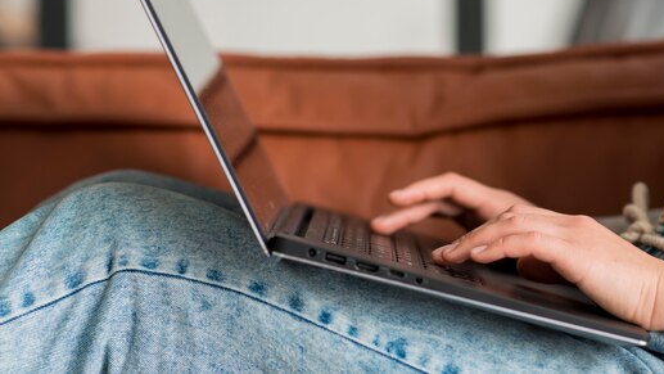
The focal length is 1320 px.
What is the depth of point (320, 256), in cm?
63.5
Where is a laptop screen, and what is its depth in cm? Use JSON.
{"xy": [199, 72], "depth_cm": 75.3}
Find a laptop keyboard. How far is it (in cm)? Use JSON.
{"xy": [379, 244], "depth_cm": 74.1}
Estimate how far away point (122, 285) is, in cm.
65.7
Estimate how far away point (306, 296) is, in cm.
65.4
